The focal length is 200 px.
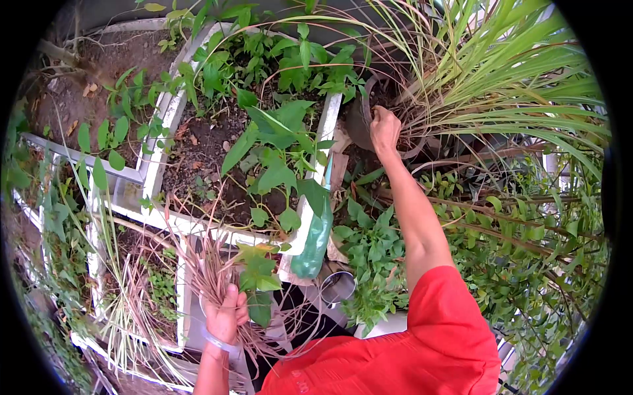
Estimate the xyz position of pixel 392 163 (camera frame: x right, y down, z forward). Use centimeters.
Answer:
(16.0, -5.7, 36.4)

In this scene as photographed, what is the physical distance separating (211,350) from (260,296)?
13.3 cm

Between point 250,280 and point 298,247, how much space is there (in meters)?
0.202

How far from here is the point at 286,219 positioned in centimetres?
39.3

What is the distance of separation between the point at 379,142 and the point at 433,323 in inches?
13.25

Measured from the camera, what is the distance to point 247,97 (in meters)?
0.378

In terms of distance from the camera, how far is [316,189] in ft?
1.036

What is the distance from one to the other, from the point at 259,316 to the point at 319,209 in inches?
8.77

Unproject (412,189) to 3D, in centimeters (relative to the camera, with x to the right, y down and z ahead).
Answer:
(18.4, -0.7, 32.9)

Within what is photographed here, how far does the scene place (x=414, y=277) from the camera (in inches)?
10.24

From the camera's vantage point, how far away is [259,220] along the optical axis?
404mm

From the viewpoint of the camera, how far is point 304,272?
59.5 cm

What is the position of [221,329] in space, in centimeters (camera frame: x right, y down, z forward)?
(-12.0, 18.7, 21.0)

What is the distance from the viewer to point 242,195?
511mm

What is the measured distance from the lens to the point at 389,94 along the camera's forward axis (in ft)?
1.811

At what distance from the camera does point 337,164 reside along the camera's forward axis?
0.637 m
